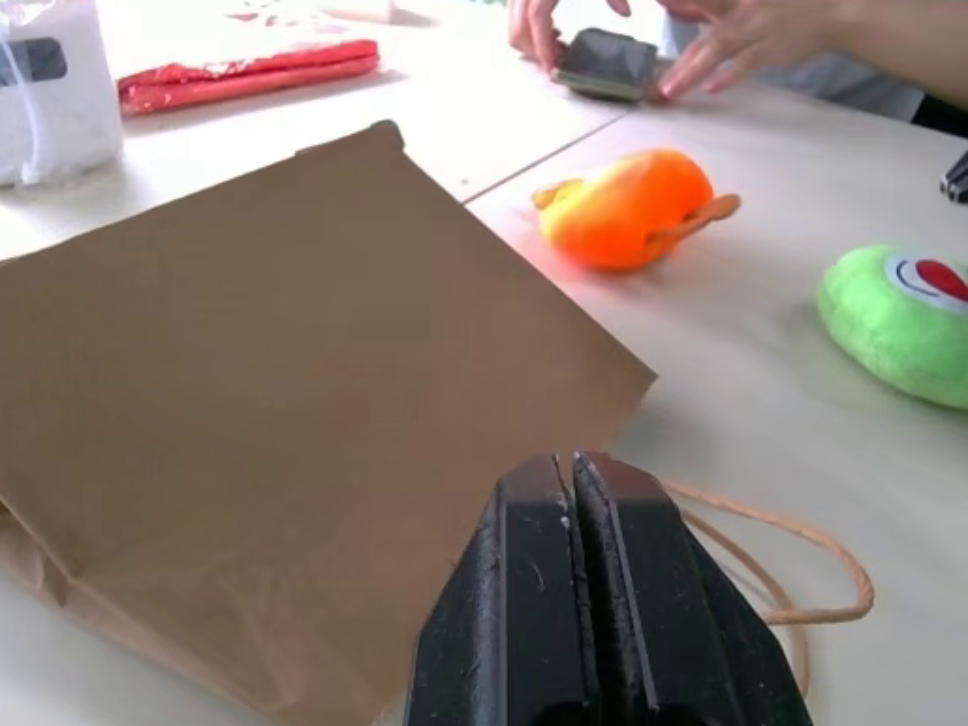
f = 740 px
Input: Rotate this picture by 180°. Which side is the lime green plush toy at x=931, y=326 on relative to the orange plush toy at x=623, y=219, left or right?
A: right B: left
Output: B
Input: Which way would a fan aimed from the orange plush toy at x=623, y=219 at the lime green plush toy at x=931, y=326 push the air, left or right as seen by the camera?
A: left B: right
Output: B
